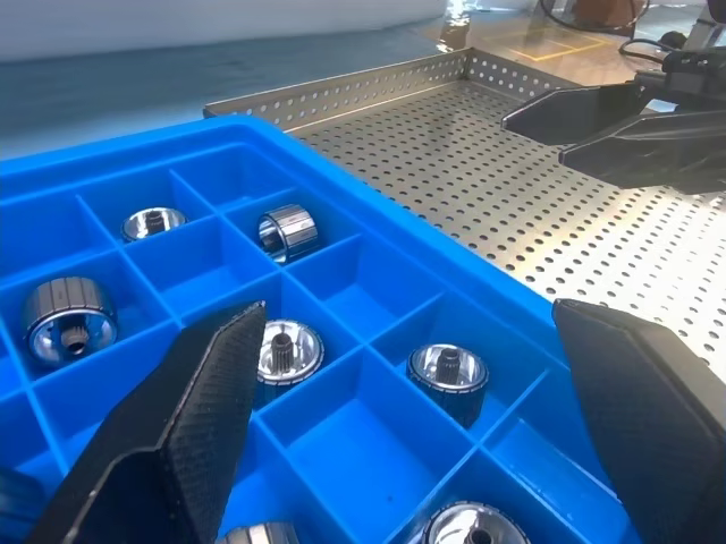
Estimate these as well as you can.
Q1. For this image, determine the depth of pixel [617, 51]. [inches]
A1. The distance from the camera to pixel [617, 51] is 31.3 inches.

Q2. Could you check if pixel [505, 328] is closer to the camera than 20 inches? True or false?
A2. True

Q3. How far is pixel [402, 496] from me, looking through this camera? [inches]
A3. Pixel [402, 496] lies at roughly 6.6 inches from the camera.

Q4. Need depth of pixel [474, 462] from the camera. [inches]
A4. Looking through the camera, pixel [474, 462] is about 6.0 inches away.

